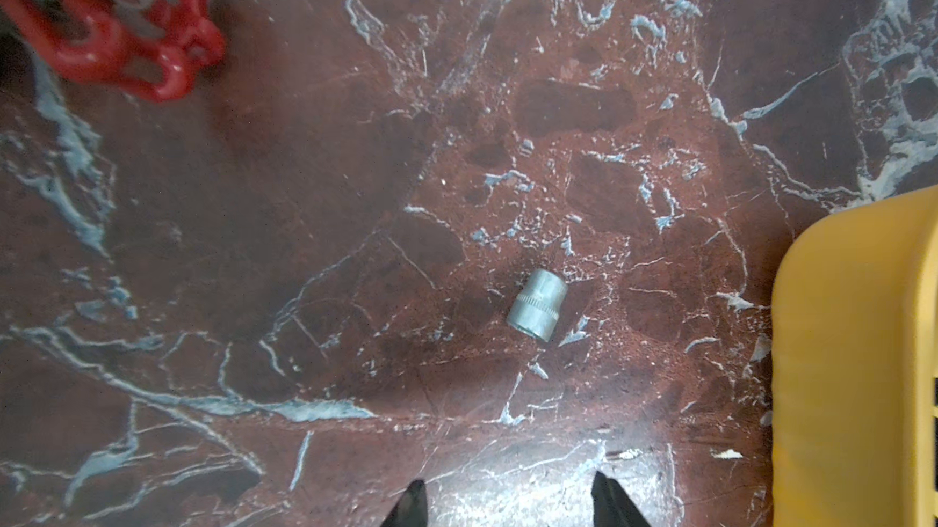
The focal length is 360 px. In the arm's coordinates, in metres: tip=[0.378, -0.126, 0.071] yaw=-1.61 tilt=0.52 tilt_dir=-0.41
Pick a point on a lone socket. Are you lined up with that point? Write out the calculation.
Lone socket: at (536, 304)
Spot straight below the gripper: (485, 423)
Offset right in the picture ≈ 0.017 m
Offset up in the picture ≈ 0.047 m
Picture right, in the arm's axes = (cos(yaw), sin(yaw)) = (cos(-1.61), sin(-1.61)) = (-0.039, -0.999)
Picture up, in the arm's axes = (-sin(yaw), cos(yaw)) = (0.999, -0.039)
Move = offset right × picture right + offset up × picture up = 0.017 × (-0.039, -0.999) + 0.047 × (0.999, -0.039) = (0.046, -0.019) m
New position = tip + move = (0.378, -0.126) + (0.046, -0.019) = (0.424, -0.145) m
Distance to move = √(0.046² + (-0.019)²) = 0.050 m
Lined up (within 0.02 m)? 0.050 ≥ 0.02, so no
